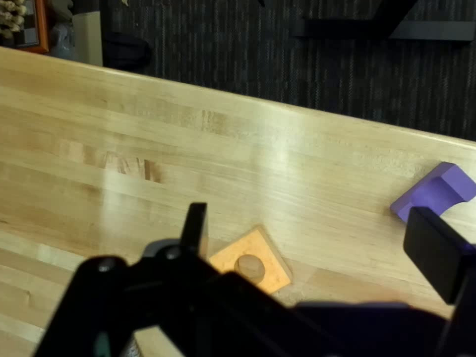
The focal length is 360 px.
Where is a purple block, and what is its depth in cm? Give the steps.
Position in the image: (447, 187)
Edges: (420, 180), (445, 210)
Apparent size = sqrt((445 - 420)^2 + (210 - 180)^2) = 39 px
Physical size ≈ 4.0 cm
Distance from the camera = focal length * physical size / apparent size = 360 * 4.0 / 39 = 36.9 cm
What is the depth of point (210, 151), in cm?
46.2
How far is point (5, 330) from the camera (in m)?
0.570
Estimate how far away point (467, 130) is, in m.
1.208
